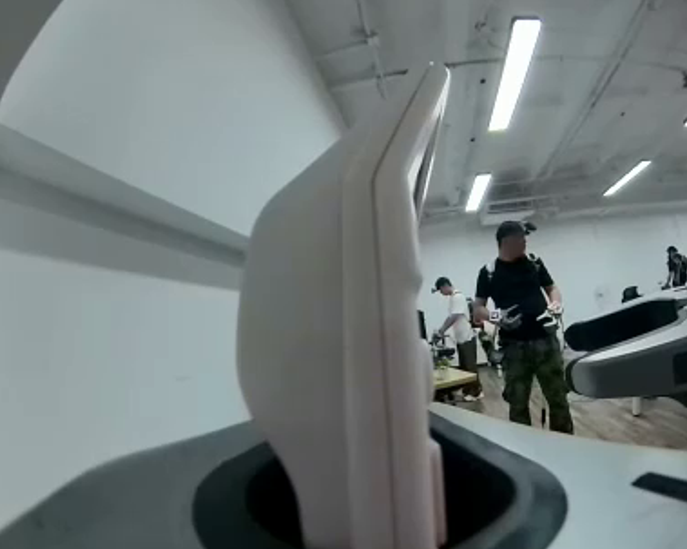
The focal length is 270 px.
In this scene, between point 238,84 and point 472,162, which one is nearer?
point 238,84

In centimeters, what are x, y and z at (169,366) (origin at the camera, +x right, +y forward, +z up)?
(-49.3, 69.6, -26.0)

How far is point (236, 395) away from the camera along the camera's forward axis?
0.938 metres

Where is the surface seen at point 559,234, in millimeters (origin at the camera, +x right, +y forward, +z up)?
(4159, 4327, 763)

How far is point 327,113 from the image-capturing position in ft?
6.447

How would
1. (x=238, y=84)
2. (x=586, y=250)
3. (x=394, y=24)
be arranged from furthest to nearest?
(x=586, y=250), (x=394, y=24), (x=238, y=84)

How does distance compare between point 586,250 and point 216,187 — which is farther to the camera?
point 586,250

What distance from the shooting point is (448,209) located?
4.555 meters

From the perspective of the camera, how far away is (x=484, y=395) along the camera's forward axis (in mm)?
3155

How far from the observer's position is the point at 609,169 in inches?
133.27

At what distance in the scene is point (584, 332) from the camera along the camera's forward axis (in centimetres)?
17.2

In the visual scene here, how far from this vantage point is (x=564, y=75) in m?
1.934

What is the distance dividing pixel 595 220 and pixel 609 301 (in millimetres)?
1681

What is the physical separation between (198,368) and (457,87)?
3.106 m

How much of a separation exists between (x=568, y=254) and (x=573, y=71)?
353.2 centimetres

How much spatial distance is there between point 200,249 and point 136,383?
1.515 feet

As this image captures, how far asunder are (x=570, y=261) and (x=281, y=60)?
18.354ft

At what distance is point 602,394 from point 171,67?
3.219 feet

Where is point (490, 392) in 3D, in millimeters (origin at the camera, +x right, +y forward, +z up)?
(1964, 3242, -1631)

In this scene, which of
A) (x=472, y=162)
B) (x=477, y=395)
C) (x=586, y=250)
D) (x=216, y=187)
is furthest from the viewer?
(x=586, y=250)

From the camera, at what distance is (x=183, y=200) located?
0.630 meters

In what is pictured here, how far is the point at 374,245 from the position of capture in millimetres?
66

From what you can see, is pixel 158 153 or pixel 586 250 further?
pixel 586 250
